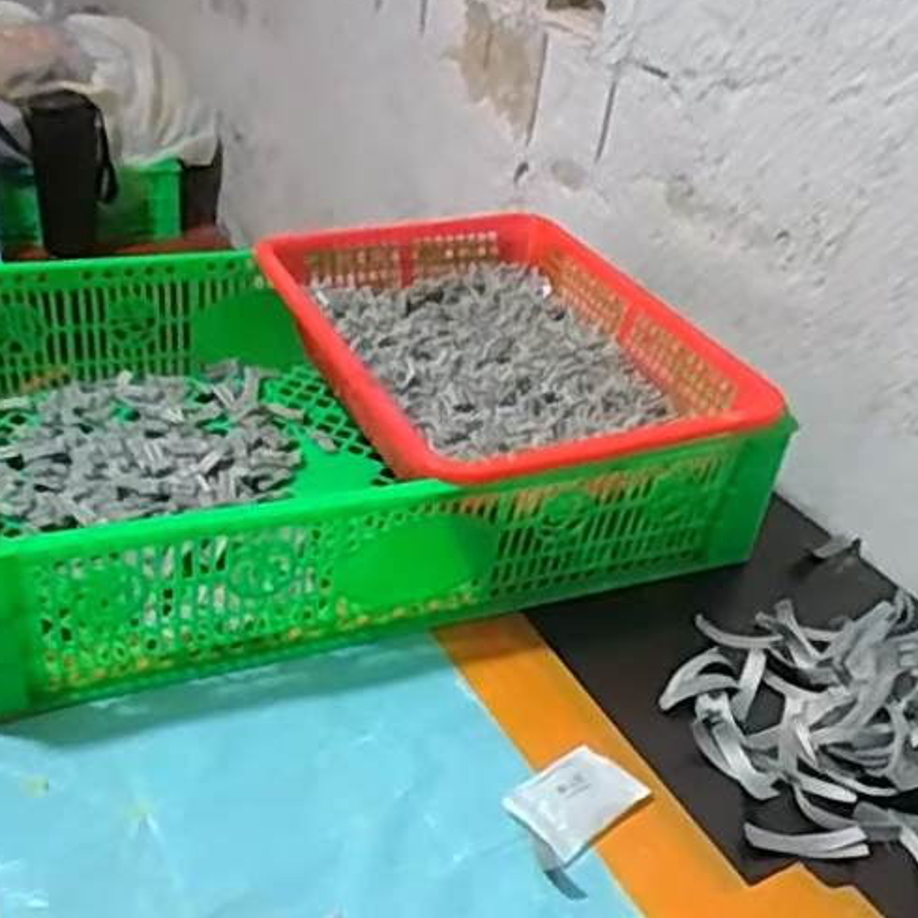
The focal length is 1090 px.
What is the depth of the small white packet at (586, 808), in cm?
50.0
